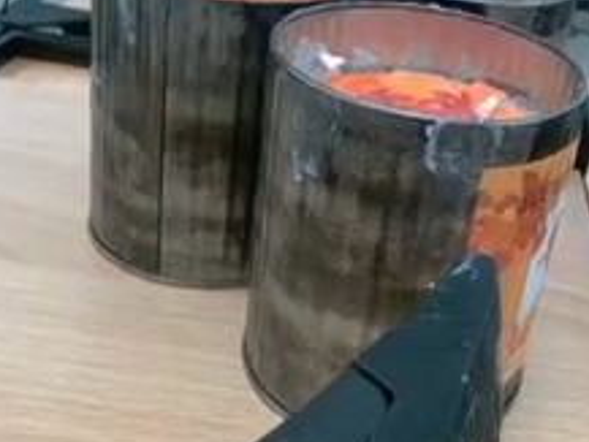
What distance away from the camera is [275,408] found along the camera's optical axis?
0.732 feet

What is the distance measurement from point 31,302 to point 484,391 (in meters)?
0.193

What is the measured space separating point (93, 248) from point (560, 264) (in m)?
0.148

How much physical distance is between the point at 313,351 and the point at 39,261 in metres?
0.100

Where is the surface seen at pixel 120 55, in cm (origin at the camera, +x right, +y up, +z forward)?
(-4.4, 4.4, 23.8)

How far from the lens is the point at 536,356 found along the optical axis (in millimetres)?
246

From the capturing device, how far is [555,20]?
25.7 centimetres

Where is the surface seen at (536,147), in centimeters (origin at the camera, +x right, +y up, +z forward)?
(5.0, 1.5, 17.7)

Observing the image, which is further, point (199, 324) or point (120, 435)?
point (199, 324)

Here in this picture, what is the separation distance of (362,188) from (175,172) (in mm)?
81

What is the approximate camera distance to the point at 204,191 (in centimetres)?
24.8

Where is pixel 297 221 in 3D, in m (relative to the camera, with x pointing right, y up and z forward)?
(0.001, 0.000, 0.195)

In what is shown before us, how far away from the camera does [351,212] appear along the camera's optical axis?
0.601ft

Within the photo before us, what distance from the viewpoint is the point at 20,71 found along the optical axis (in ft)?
2.442

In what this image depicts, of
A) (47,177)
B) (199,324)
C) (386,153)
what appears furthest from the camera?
(47,177)

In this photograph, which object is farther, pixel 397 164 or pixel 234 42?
pixel 234 42

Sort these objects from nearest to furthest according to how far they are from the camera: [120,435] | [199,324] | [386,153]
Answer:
[386,153] → [120,435] → [199,324]

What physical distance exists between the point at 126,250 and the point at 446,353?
19.9 cm

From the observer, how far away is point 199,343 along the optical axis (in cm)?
24.3

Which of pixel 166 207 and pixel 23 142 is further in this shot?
pixel 23 142

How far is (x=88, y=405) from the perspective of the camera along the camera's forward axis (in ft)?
0.728

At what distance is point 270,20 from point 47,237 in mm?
102

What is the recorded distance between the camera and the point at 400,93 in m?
0.223
